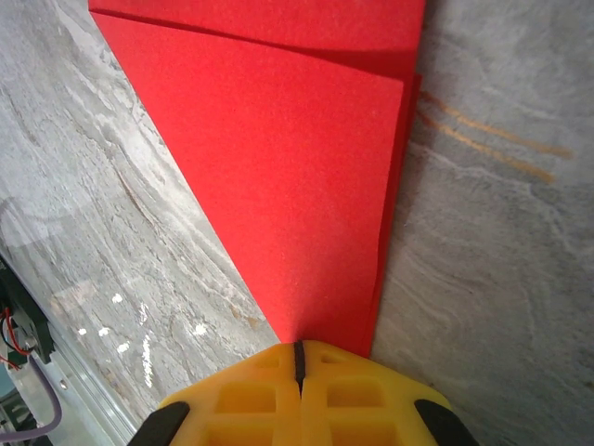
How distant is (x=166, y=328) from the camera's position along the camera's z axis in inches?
5.87

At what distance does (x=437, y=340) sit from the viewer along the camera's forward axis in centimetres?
6.8

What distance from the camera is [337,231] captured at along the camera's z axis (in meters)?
0.072

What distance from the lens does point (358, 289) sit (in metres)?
0.074

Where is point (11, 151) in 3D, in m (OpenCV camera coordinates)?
(-0.165, -0.041, 0.207)

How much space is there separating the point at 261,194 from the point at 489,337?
53mm

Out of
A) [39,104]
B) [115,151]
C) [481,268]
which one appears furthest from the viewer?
[39,104]

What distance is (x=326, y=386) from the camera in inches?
2.73

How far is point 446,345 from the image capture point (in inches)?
2.62

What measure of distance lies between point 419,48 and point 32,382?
0.546m

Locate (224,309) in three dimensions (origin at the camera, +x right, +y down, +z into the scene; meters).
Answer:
(-0.023, 0.027, 0.114)

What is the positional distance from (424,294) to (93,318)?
21.3 centimetres

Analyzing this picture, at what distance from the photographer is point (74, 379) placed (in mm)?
324

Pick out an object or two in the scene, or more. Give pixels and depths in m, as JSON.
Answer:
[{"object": "paper", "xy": [288, 167], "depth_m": 0.074}]

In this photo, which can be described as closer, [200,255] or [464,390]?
[464,390]

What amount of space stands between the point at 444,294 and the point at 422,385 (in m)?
0.018

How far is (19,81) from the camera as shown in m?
0.160

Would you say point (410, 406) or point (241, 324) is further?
point (241, 324)
